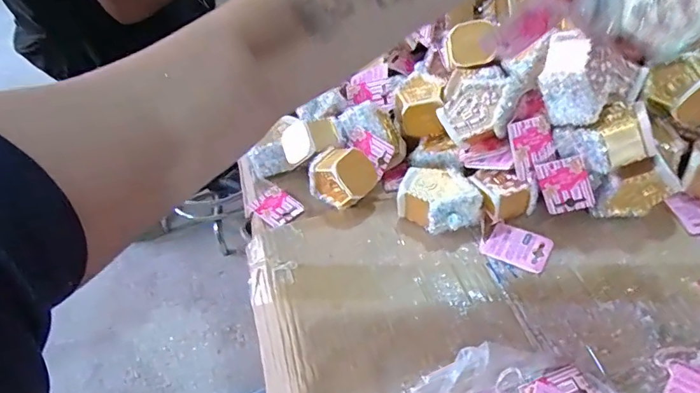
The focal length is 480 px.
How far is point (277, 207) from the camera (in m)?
0.587
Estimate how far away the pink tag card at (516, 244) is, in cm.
50.0
